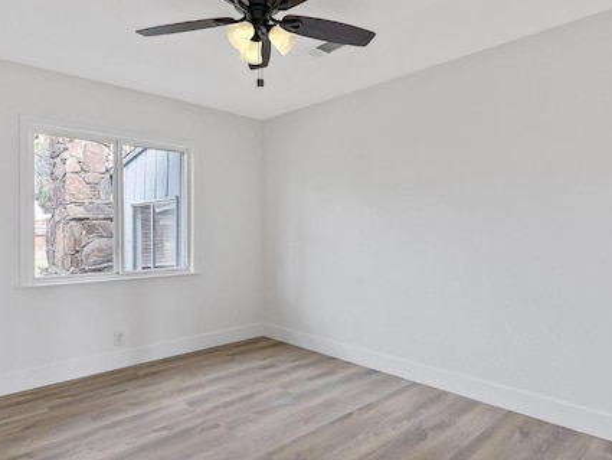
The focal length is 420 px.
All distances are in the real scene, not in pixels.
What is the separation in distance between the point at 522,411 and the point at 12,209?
4030 millimetres

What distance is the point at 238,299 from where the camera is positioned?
4.71m

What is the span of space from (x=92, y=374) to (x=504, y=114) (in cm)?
389

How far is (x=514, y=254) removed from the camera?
3035 mm

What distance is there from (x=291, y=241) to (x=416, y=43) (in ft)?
7.68

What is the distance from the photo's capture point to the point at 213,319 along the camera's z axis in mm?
4492

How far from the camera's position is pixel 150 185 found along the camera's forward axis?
424cm

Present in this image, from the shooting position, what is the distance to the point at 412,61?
3.36m

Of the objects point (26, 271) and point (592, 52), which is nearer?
point (592, 52)

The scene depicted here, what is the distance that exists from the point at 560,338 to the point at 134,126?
380 centimetres

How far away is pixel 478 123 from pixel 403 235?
1.05m

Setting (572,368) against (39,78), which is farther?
(39,78)

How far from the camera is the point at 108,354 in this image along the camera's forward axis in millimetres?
3684

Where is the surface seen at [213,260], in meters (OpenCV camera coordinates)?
(-1.00, 0.33, 4.51)

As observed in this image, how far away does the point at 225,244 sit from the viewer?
4.62m

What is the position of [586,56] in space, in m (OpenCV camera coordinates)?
(1.73, -1.07, 2.74)

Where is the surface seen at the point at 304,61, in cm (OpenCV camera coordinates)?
(-2, -130, 330)

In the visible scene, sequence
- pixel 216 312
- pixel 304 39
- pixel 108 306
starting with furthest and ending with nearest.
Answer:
pixel 216 312 → pixel 108 306 → pixel 304 39

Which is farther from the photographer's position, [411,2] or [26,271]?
[26,271]

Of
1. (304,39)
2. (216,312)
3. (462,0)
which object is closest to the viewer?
(462,0)

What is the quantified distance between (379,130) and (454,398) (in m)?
2.30

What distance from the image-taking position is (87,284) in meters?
3.57

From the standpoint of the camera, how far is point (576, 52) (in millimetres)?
2775
